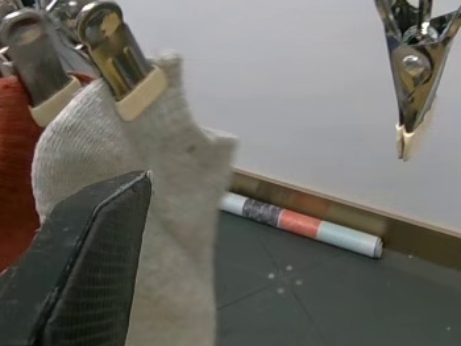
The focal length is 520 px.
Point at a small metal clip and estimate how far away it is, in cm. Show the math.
Position in the image: (117, 55)
Edge pixels: (89, 4), (133, 85)
Span in the image = sqrt((133 - 89)^2 + (85 - 4)^2) = 92 px
Actual span: about 3.3 cm
Distance from the camera = focal length * actual span / span in the image = 520 * 3.3 / 92 = 18.7 cm
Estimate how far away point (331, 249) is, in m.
1.18
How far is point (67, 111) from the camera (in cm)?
18.1
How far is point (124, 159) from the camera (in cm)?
20.0
